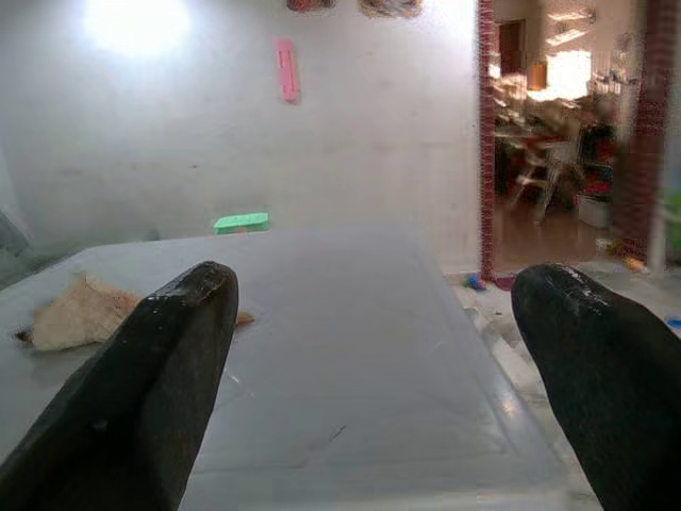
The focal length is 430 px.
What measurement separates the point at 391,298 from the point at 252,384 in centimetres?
22.9

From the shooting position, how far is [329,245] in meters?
0.857

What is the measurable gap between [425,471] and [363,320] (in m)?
0.233

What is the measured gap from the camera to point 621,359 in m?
0.067

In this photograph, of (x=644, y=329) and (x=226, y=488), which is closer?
(x=644, y=329)

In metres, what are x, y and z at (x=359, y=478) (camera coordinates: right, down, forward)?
(0.014, 0.151, 0.285)

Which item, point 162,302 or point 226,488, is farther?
point 226,488

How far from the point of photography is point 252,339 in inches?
19.19

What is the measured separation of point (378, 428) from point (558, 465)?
4.85 inches

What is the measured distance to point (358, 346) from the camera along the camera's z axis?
1.483 feet

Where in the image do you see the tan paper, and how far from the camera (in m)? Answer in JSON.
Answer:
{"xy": [80, 309], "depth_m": 0.483}

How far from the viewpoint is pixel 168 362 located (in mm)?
64

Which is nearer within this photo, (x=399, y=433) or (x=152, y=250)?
(x=399, y=433)

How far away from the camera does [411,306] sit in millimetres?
535

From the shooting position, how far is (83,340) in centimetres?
47.9

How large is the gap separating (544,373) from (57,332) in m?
0.519

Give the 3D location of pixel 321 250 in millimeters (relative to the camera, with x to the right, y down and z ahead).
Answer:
(-31, 1, 834)

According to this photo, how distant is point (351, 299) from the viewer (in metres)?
0.569
